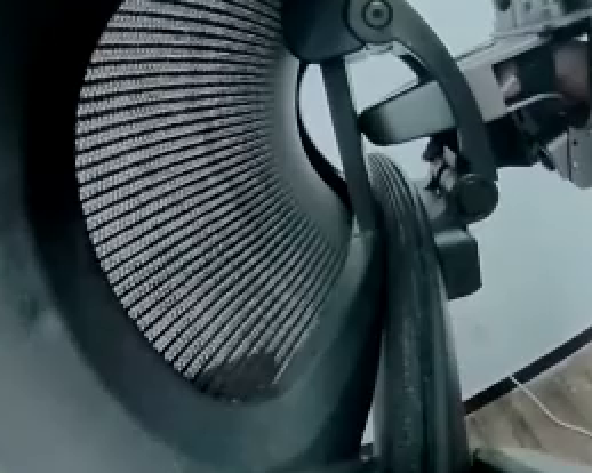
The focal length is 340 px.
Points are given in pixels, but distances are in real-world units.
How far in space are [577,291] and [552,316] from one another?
0.12 m

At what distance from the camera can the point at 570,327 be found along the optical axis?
840 millimetres

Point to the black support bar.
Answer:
[412, 382]

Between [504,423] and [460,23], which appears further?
[504,423]

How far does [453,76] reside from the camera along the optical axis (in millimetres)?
149

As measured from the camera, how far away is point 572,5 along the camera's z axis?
124 millimetres

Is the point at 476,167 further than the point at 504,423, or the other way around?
the point at 504,423

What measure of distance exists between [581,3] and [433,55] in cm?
8.4

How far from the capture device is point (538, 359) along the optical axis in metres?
0.88

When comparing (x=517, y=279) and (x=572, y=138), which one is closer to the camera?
(x=572, y=138)

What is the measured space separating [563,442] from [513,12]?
107.9cm

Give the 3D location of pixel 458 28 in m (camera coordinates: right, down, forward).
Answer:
(0.296, -0.442, 0.611)

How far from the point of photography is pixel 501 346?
87.6 centimetres

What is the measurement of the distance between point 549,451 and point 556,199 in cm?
74.3

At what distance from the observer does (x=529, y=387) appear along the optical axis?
881mm

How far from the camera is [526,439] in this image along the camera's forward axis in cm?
75.1

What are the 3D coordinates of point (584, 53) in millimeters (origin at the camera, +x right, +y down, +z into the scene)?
(139, -105, 130)

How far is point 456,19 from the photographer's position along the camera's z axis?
60.6cm
